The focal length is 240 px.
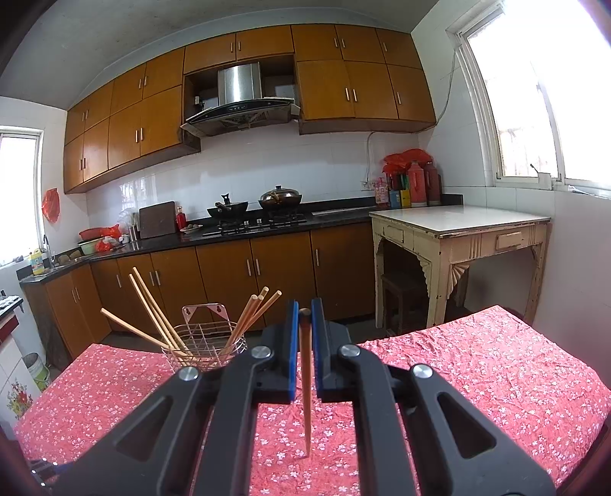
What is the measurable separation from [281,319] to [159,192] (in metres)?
1.554

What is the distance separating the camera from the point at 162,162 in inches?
68.18

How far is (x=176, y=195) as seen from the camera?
1814 mm

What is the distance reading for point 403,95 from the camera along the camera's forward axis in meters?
1.413

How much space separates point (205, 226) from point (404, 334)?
166.5 cm

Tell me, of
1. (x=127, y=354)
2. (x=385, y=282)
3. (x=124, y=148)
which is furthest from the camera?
(x=124, y=148)

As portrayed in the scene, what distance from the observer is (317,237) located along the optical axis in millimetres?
1410

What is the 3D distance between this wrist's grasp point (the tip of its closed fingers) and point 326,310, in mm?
1457

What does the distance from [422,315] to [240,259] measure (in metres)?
1.127

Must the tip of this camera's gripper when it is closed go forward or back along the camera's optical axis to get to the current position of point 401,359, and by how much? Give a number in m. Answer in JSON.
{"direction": "forward", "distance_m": 0.259}

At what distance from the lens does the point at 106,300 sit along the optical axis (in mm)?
1407

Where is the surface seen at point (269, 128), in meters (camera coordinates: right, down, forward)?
(-0.295, -1.004, 1.753)

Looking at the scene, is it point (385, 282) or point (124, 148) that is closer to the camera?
point (385, 282)

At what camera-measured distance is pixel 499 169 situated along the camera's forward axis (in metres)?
1.064

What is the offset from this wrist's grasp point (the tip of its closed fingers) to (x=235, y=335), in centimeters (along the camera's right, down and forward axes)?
(-9.5, 8.2, 16.5)

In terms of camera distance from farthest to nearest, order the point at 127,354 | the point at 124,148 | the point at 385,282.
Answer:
the point at 124,148, the point at 385,282, the point at 127,354

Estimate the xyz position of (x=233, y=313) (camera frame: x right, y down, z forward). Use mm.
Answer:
(-482, 434, 1486)

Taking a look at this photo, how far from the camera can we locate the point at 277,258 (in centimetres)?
142.1

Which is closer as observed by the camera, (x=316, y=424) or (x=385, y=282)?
(x=316, y=424)

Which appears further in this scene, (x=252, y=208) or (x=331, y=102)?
(x=252, y=208)

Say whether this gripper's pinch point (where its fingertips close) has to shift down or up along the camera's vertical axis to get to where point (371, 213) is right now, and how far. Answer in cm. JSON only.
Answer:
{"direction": "up", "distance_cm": 24.3}

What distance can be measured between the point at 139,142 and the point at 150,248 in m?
0.862

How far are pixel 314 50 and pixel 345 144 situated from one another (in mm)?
856

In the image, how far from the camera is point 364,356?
7.5cm

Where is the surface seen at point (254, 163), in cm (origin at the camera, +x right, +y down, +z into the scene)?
(-41.6, -70.0, 180.7)

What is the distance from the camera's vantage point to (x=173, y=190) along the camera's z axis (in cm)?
180.2

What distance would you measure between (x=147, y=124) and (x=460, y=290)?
2739 mm
